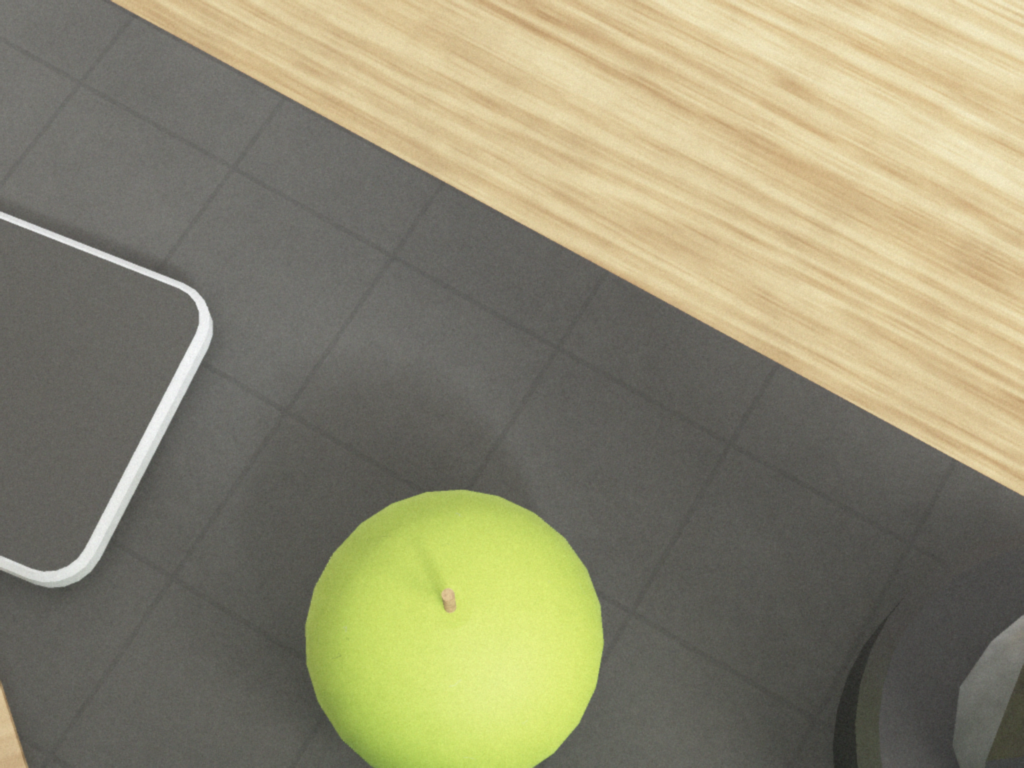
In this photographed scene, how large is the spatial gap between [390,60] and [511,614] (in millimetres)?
922

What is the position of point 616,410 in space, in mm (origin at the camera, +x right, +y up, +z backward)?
(25, -6, -415)

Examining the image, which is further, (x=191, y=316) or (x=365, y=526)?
(x=191, y=316)

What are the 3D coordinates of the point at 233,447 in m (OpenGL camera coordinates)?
(-0.065, -0.015, -0.412)

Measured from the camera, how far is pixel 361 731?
0.348 metres

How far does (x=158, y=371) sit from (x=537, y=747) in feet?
0.422

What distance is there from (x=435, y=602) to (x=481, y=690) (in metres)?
0.019

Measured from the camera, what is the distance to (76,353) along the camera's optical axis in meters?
0.409

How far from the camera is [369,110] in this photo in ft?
3.953

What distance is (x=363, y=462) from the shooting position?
0.411 metres

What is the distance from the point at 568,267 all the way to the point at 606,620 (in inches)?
3.46

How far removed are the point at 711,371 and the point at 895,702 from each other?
97 mm

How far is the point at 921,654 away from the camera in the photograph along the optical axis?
1.179 feet

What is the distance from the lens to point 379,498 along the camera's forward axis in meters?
0.408

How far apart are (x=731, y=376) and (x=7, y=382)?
169mm

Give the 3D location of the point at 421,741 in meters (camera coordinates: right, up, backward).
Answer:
(-0.018, -0.070, -0.342)

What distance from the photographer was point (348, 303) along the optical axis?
0.425 m

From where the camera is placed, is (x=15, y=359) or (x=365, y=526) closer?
(x=365, y=526)

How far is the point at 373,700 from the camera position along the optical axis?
0.342 metres

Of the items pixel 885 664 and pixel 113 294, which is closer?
pixel 885 664

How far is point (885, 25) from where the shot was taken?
4.028 feet
